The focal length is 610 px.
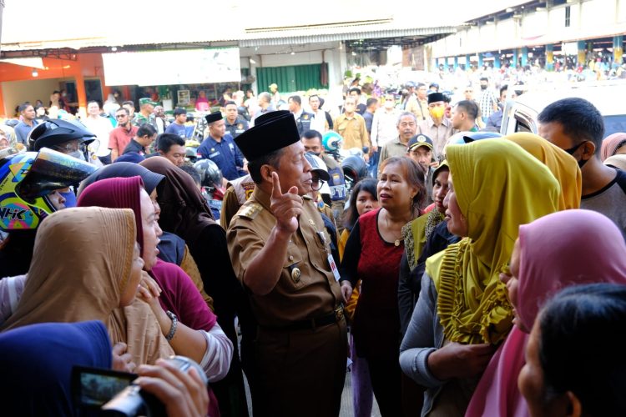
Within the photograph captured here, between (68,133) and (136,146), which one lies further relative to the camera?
(136,146)

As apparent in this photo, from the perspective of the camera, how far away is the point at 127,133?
11211mm

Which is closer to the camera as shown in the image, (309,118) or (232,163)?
(232,163)

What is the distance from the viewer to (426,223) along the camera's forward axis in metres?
3.12

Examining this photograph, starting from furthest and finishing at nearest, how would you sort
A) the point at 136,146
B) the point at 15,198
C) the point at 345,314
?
the point at 136,146, the point at 345,314, the point at 15,198

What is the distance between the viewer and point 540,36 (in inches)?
1412

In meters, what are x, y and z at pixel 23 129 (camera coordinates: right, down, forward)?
(-5.88, -1.60, 12.39)

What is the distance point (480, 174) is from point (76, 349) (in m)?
1.39

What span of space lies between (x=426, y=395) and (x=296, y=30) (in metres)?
18.3

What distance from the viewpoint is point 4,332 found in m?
1.43

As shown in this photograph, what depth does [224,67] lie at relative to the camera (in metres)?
18.7

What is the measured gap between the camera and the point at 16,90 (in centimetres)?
2095

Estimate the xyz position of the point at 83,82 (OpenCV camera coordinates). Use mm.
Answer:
(-7662, -4186, 20312)

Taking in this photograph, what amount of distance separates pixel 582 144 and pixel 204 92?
1787 cm

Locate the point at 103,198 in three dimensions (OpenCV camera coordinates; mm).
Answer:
(-763, -35, 2215)

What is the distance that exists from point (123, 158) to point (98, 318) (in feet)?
9.88

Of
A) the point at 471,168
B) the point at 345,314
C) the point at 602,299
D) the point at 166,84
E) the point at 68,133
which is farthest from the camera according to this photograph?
the point at 166,84

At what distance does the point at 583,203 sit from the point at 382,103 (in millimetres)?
14884

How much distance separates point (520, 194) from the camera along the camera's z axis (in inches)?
80.4

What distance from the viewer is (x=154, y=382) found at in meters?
1.18

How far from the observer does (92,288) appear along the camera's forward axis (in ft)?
5.30

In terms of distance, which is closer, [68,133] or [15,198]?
[15,198]

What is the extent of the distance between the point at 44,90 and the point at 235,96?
8.97m
